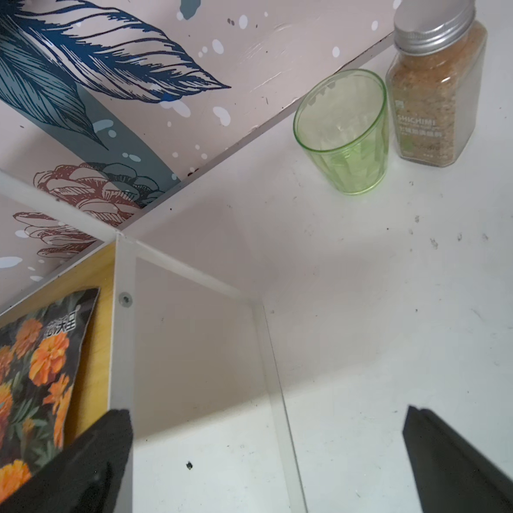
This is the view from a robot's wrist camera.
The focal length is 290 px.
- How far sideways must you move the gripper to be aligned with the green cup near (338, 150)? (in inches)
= 2.1 to the right
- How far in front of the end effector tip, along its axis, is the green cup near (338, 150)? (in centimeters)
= 16.6
